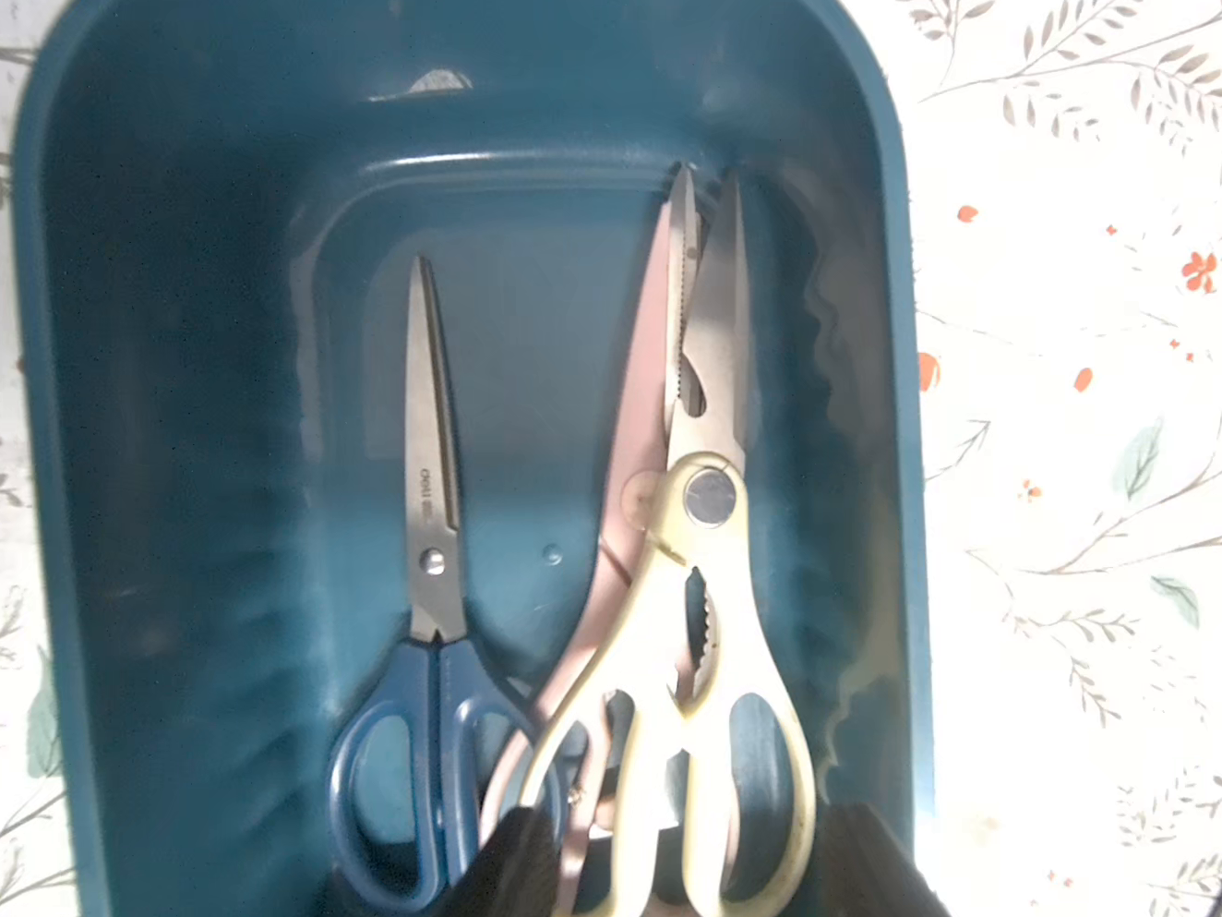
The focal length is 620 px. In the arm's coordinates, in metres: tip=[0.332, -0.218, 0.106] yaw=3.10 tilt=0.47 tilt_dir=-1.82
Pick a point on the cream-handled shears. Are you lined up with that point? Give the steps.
Cream-handled shears: at (702, 624)
Where the gripper would land: (653, 683)
Gap right in the image ≈ 0.014 m
Gap up in the image ≈ 0.013 m
Image right, in the arm's axes = (cos(yaw), sin(yaw)) = (cos(3.10), sin(3.10)) = (-0.999, 0.042)
Image up, in the arm's axes = (-sin(yaw), cos(yaw)) = (-0.042, -0.999)
Move = gap right * image right + gap up * image up = 0.014 * (-0.999, 0.042) + 0.013 * (-0.042, -0.999) = (-0.015, -0.012) m
Goal = tip + move = (0.332, -0.218) + (-0.015, -0.012) = (0.317, -0.230) m
Length of the move = sqrt((-0.015)^2 + (-0.012)^2) = 0.019 m
Lined up (within 0.02 m)? 0.019 < 0.02, so yes
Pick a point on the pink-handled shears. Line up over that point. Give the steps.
Pink-handled shears: at (638, 381)
Where the gripper would land: (653, 683)
Gap right in the image ≈ -0.003 m
Gap up in the image ≈ 0.077 m
Image right, in the arm's axes = (cos(yaw), sin(yaw)) = (cos(3.10), sin(3.10)) = (-0.999, 0.042)
Image up, in the arm's axes = (-sin(yaw), cos(yaw)) = (-0.042, -0.999)
Move = gap right * image right + gap up * image up = -0.003 * (-0.999, 0.042) + 0.077 * (-0.042, -0.999) = (0.000, -0.077) m
Goal = tip + move = (0.332, -0.218) + (0.000, -0.077) = (0.332, -0.295) m
Length of the move = sqrt(0.000^2 + (-0.077)^2) = 0.077 m
Lined up before moving (within 0.02 m)? 0.077 >= 0.02, so no
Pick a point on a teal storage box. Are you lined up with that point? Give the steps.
Teal storage box: at (178, 411)
Where the gripper would land: (653, 683)
Gap right in the image ≈ -0.105 m
Gap up in the image ≈ 0.066 m
Image right, in the arm's axes = (cos(yaw), sin(yaw)) = (cos(3.10), sin(3.10)) = (-0.999, 0.042)
Image up, in the arm's axes = (-sin(yaw), cos(yaw)) = (-0.042, -0.999)
Move = gap right * image right + gap up * image up = -0.105 * (-0.999, 0.042) + 0.066 * (-0.042, -0.999) = (0.102, -0.070) m
Goal = tip + move = (0.332, -0.218) + (0.102, -0.070) = (0.434, -0.288) m
Length of the move = sqrt(0.102^2 + (-0.070)^2) = 0.124 m
Lined up (within 0.02 m)? 0.124 >= 0.02, so no
